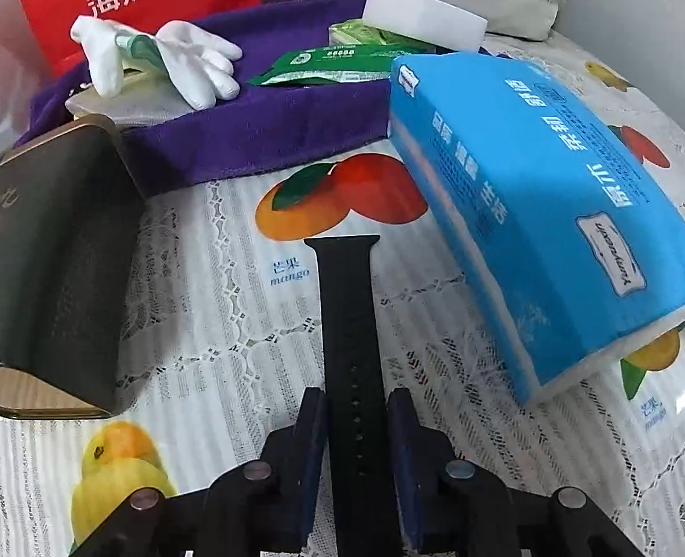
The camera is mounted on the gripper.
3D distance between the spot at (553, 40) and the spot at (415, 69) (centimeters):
38.4
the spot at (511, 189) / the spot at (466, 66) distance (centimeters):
8.0
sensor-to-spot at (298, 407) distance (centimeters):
12.3
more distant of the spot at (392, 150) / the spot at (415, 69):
spot at (392, 150)
